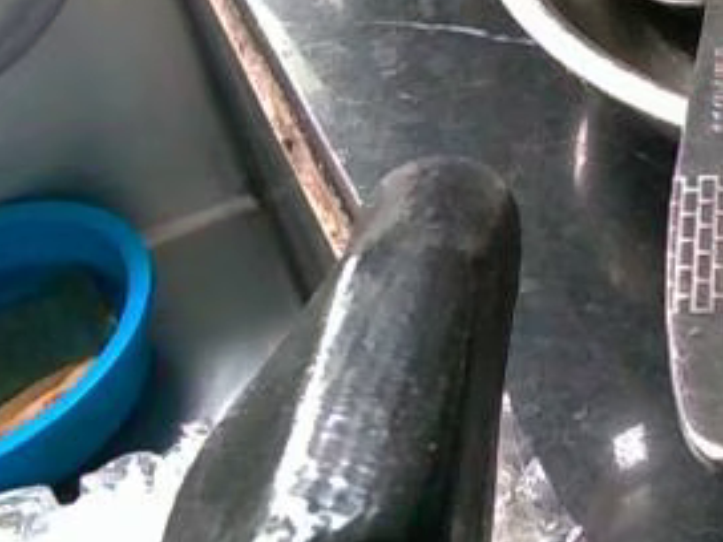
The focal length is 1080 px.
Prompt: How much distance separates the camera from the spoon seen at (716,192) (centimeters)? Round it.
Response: approx. 12 cm

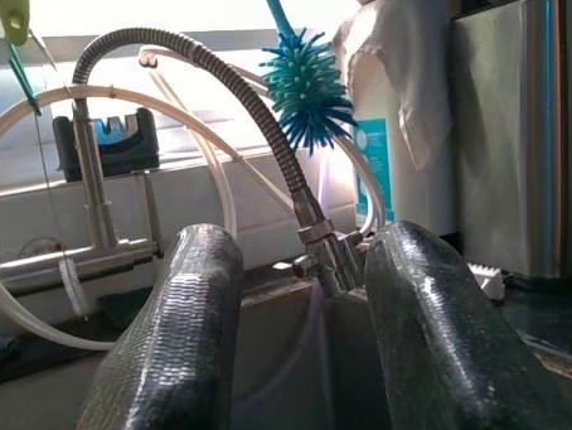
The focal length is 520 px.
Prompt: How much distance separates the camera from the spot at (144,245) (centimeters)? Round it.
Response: approx. 43 cm

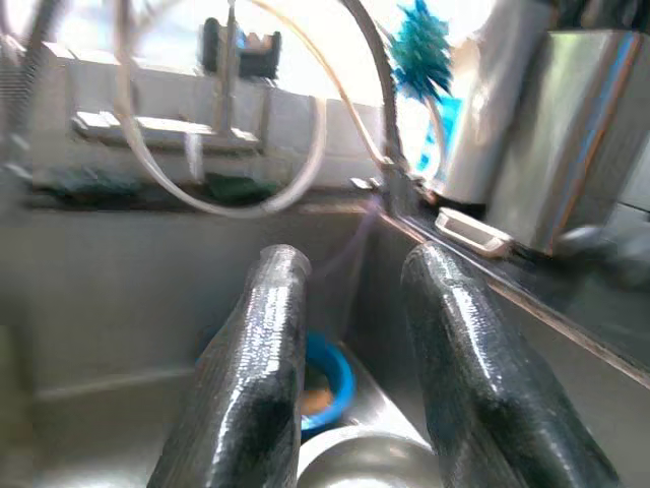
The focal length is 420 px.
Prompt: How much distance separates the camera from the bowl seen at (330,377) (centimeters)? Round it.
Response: approx. 50 cm

